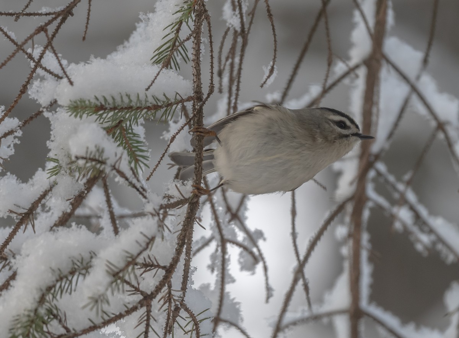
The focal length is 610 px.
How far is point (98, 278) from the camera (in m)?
0.20
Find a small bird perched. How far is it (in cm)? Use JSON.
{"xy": [272, 147], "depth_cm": 30.3}
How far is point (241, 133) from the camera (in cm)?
31.3
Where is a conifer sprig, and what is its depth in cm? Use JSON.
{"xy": [127, 119], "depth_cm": 22.2}
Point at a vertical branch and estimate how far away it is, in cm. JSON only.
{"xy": [109, 206], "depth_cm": 23.9}
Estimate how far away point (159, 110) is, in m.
0.23
